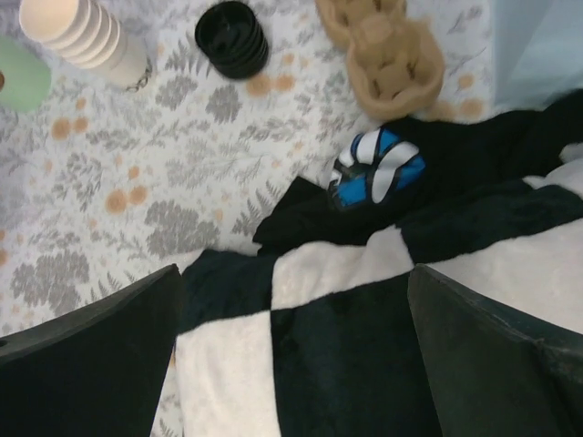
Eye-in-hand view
Input: camera to point (480, 380) distance pls
Measure in millimetres. Reply in plain English.
Output: 89 millimeters from the camera.
Input: How much further from the lens than point (576, 325) is point (475, 99) in millimetres? Reply in plain English.
Output: About 238 millimeters further away.
Input: Would you say point (372, 365) sits under 800 millimeters away from the camera?
Output: yep
Input: Find out if point (348, 169) is farther than 800 millimeters from the camera
Output: nope
Input: Is point (430, 364) less than 70 millimeters from the camera?
Output: nope
Input: What is the distance between the camera and point (291, 112) in millimetres? Reply in plain English.
Output: It's roughly 574 millimeters from the lens.
